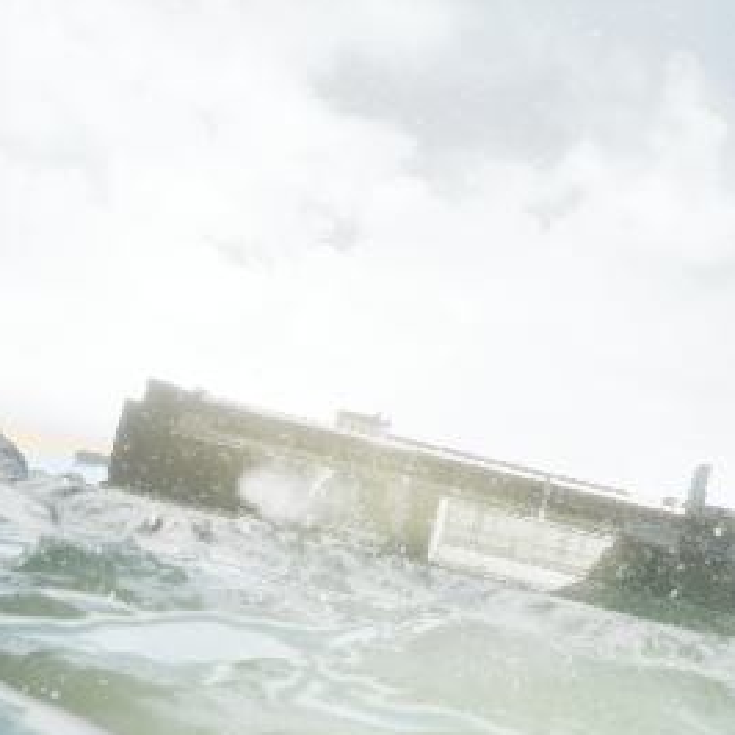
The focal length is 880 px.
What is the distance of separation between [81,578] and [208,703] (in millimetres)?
8874

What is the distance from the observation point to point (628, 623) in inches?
1249

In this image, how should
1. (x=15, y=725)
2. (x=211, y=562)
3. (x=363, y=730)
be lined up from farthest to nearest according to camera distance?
1. (x=211, y=562)
2. (x=363, y=730)
3. (x=15, y=725)

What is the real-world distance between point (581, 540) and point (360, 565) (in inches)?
365

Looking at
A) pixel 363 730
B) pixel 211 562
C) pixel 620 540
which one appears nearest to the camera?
pixel 363 730

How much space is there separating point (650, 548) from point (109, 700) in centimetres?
2605

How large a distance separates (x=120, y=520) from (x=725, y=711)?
21.1 metres

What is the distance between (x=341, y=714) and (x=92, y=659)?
15.6 feet

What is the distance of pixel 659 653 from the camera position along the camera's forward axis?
28.8 metres

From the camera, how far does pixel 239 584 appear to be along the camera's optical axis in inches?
1057

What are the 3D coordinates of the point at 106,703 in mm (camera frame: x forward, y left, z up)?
(12932, 3943, -5146)

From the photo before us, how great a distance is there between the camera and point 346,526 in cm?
4301

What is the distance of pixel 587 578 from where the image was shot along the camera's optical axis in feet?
112

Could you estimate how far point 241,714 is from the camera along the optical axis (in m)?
13.3

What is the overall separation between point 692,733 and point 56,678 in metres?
12.3

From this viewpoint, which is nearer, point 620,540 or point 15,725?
point 15,725

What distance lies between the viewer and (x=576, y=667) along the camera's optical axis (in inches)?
747

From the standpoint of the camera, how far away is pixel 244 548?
31.6 meters

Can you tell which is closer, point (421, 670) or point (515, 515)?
point (421, 670)

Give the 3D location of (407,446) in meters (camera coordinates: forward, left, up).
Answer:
(39.37, -1.88, -3.84)

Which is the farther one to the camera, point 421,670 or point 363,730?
point 421,670

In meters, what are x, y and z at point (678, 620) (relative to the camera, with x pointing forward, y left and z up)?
(33.31, -12.54, -10.23)

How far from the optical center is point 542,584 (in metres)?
34.5
